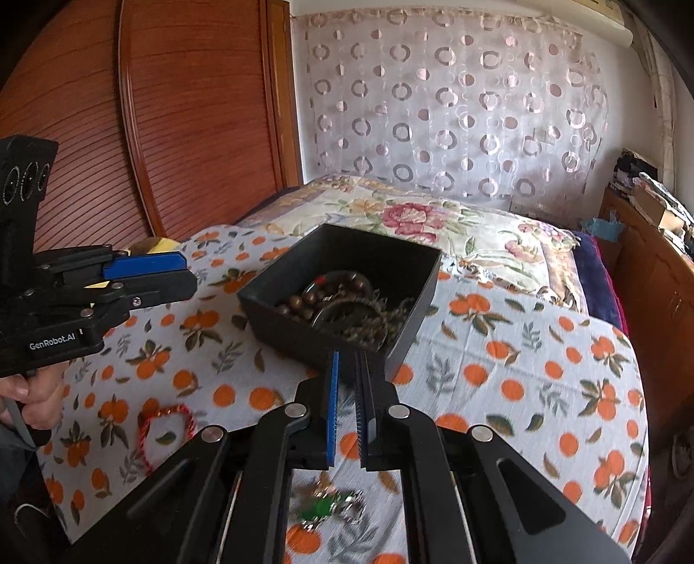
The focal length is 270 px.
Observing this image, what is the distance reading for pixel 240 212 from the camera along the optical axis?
3.592 ft

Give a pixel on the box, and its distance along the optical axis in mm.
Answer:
(419, 304), 184 mm

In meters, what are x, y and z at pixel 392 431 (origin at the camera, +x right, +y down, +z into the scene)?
(0.014, 0.043, 0.074)

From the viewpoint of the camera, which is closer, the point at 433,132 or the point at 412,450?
the point at 412,450

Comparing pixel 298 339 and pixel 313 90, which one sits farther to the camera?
pixel 313 90

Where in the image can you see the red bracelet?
(167,417)

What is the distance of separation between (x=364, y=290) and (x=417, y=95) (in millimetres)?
1901

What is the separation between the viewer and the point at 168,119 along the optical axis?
61.8cm

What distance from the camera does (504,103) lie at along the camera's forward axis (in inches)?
47.55

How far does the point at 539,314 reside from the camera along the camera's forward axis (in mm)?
228

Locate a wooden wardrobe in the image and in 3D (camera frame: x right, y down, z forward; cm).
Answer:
(195, 130), at (-55.5, -59.9, 74.1)

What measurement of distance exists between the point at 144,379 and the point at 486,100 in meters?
2.074

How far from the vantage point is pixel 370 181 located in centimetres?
131.4

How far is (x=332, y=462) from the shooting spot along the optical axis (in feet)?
0.223

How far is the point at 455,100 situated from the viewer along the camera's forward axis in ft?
4.468

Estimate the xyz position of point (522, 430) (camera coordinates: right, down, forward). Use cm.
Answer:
(13.0, 10.1, 14.5)

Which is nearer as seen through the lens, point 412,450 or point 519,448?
point 412,450

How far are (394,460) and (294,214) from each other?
1.020m

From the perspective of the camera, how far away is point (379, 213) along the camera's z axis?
107.4 centimetres

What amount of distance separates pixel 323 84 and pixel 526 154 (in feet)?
5.297
